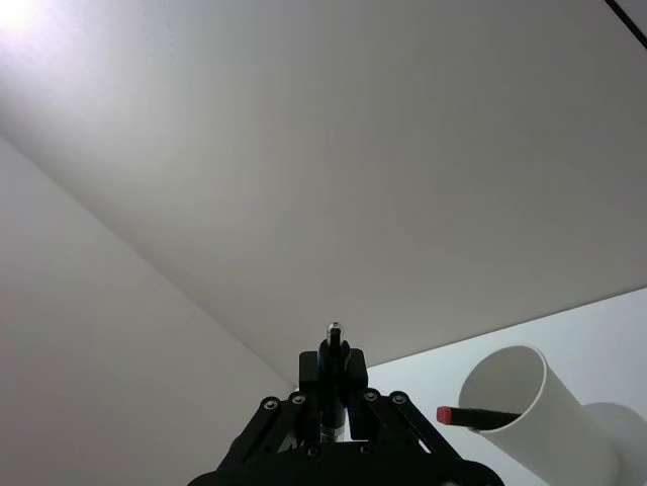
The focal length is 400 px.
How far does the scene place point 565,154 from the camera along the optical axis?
15.15 inches

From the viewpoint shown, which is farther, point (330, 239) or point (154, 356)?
point (154, 356)

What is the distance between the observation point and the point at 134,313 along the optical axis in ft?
3.043

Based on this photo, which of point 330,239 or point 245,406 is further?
point 245,406

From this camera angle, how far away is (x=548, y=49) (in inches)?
13.25

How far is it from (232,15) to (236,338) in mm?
786

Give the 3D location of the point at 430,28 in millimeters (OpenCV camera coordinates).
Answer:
(103, -201, 371)

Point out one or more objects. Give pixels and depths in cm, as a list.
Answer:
- red-capped stick [474, 415]: 30.9 cm

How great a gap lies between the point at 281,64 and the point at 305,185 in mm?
171

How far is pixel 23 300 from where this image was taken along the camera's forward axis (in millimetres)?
824

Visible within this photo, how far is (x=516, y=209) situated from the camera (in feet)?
1.467

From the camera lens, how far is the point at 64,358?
82.2cm

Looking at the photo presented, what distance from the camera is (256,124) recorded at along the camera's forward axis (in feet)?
1.811

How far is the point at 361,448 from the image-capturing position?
112mm

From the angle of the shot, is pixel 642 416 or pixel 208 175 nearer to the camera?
pixel 642 416

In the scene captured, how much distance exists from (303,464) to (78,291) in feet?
3.108

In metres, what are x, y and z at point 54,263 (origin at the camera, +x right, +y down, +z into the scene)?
(-0.593, 0.045, 0.877)

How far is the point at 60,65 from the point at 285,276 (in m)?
0.532
